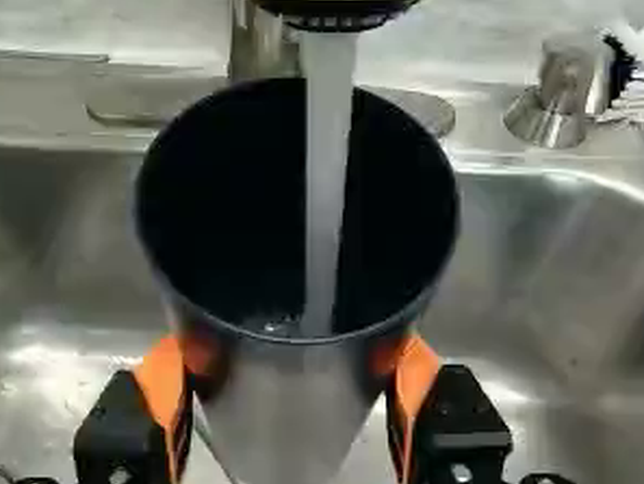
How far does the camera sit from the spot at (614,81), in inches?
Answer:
14.0 inches.
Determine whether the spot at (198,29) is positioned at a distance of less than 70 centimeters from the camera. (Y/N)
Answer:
Y.
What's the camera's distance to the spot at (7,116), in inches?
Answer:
14.1 inches.
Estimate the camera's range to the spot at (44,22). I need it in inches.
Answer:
16.0 inches.
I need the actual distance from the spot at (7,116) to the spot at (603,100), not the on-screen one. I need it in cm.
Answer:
37.7 centimeters.
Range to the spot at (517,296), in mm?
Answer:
398 millimeters.
